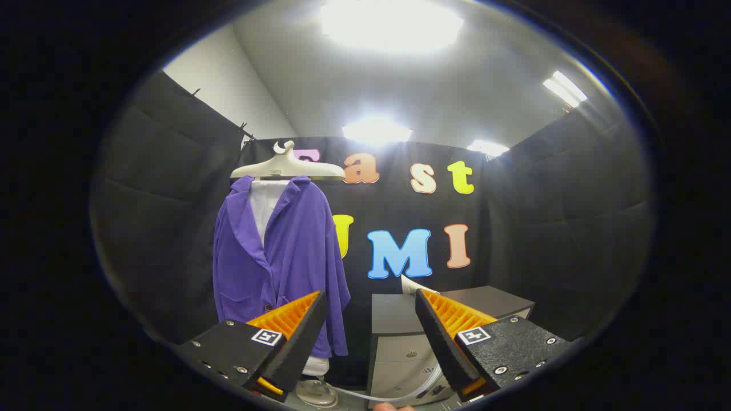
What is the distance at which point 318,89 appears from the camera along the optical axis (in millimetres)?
1982

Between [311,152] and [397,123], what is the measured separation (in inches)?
91.67

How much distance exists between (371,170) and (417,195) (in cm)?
32.1

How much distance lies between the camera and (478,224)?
41.37 inches

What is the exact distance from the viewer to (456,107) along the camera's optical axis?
214.5cm

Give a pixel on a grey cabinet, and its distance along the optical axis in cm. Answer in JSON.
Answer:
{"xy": [399, 343], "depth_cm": 33.0}

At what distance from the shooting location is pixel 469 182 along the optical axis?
1.128m

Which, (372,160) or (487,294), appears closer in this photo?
(487,294)

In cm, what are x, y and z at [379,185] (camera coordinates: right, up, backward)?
(4.8, 18.3, -107.3)

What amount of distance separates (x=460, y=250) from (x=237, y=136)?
1742 mm

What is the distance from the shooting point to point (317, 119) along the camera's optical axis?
274.0 centimetres

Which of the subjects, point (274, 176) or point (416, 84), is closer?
point (274, 176)

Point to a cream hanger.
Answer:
(288, 165)

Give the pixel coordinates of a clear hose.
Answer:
(412,396)

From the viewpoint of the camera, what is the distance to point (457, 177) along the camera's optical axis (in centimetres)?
113.3

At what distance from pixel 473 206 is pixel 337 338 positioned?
1114mm

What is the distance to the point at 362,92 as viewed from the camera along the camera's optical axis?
2.078m

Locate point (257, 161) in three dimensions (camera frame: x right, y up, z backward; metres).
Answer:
(-0.764, 0.397, -1.046)

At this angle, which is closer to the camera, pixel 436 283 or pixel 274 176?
pixel 274 176

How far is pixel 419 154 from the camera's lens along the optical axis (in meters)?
1.162

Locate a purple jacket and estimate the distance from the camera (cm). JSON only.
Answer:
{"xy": [285, 257], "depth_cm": 39.0}
